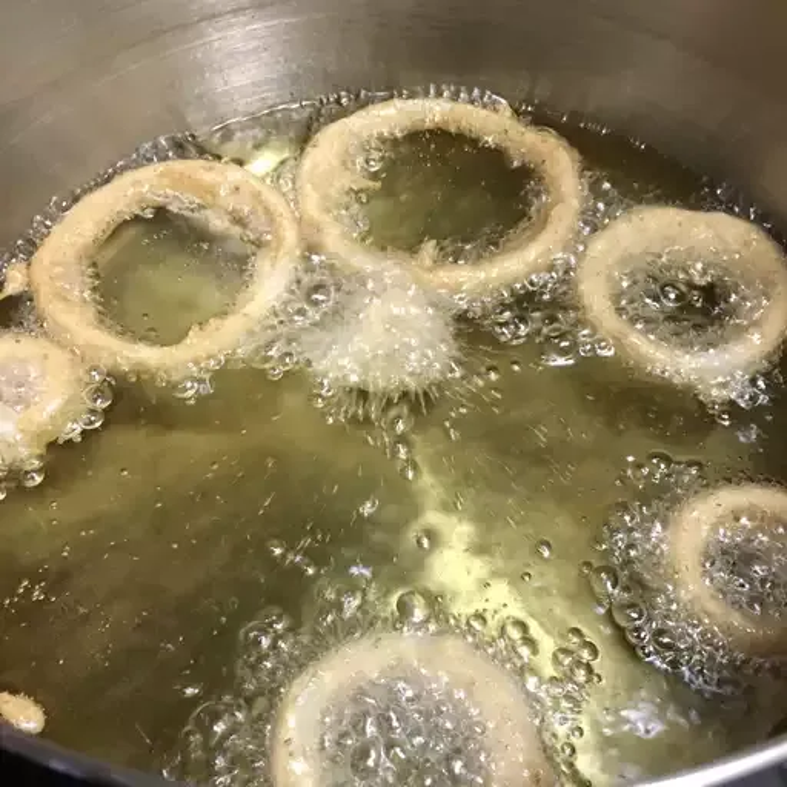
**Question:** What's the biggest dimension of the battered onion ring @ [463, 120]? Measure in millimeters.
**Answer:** 88 mm.

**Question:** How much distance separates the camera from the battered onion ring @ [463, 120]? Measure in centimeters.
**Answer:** 48.6 cm.

